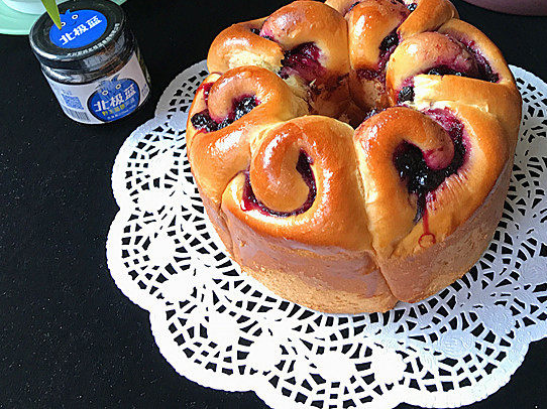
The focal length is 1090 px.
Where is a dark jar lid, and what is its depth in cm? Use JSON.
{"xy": [82, 36], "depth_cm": 65.5}
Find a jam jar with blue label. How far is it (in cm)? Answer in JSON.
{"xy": [91, 60], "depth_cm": 64.9}
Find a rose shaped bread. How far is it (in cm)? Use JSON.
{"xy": [356, 147], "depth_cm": 57.1}
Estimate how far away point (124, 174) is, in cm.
66.4
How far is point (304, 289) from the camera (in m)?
0.595
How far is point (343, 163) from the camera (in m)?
0.562
